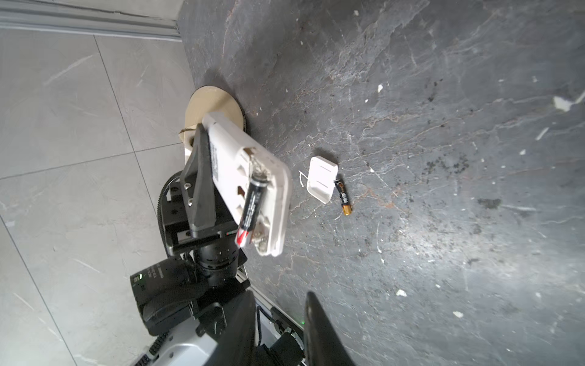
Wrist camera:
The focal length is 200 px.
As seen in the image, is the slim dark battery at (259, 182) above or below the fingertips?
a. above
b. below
a
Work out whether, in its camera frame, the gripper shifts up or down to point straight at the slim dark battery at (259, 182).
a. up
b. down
a
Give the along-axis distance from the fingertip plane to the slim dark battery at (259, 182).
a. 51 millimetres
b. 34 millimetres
b
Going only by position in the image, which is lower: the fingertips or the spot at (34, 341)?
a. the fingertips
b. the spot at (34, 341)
b
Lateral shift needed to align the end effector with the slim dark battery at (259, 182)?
Left: 10 millimetres
